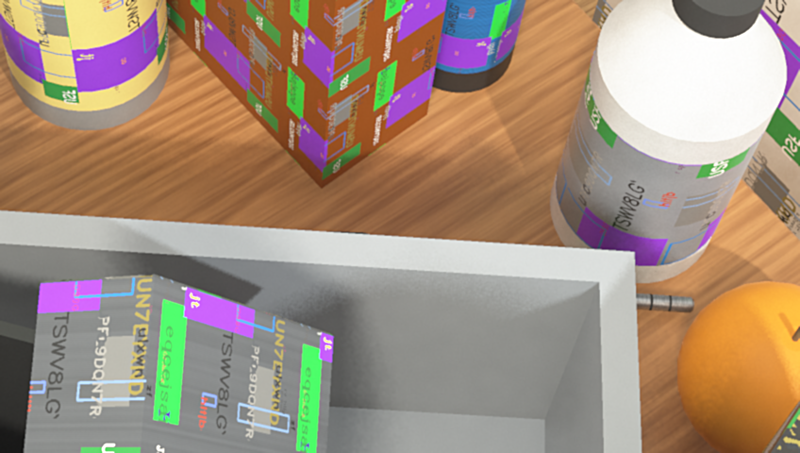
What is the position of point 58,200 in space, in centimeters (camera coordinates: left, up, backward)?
(13.6, 1.0, -68.8)

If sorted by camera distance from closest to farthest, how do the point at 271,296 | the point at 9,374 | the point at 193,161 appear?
the point at 9,374 → the point at 271,296 → the point at 193,161

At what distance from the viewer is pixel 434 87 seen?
0.727 meters

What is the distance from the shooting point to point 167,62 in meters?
0.712

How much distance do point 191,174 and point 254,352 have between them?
0.235 meters

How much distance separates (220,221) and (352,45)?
0.108 m

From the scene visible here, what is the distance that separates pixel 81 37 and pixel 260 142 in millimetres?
95

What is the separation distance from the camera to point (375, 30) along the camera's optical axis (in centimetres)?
62.5

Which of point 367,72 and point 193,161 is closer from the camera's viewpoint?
point 367,72

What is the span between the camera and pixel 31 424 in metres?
0.445

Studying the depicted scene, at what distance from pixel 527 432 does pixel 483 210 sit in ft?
0.321

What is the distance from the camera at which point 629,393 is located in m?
0.536

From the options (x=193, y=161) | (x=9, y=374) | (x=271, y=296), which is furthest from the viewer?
(x=193, y=161)

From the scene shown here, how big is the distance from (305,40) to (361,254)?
0.108 metres

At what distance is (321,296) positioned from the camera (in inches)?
22.43

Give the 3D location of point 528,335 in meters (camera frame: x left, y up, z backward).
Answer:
(-0.044, -0.037, -0.591)

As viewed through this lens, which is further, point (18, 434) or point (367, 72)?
point (367, 72)

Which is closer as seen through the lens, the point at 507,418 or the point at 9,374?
the point at 9,374

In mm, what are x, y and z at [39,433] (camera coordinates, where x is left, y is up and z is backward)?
(93, -53, -443)

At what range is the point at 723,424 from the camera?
61.9 cm

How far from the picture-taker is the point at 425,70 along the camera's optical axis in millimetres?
684

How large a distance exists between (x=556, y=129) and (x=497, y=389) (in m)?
0.138

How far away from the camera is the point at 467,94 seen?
0.727 metres
